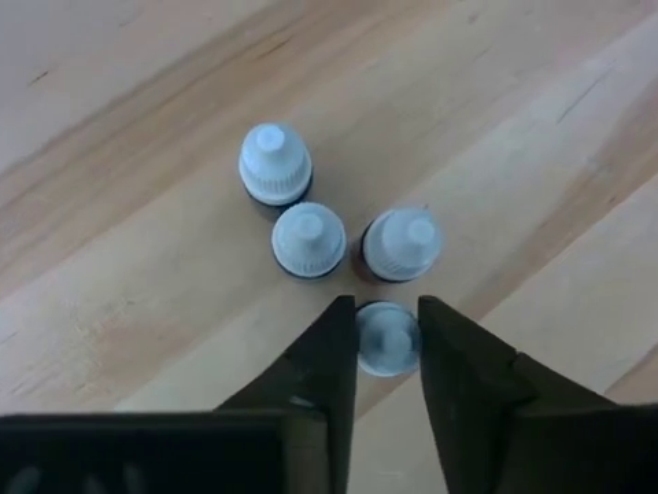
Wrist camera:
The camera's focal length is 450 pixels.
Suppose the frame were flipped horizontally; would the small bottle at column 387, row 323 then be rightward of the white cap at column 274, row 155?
no

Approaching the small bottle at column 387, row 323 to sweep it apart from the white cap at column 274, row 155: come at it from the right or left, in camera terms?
left

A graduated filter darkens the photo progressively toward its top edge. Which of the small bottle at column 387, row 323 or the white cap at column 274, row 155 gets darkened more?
the white cap

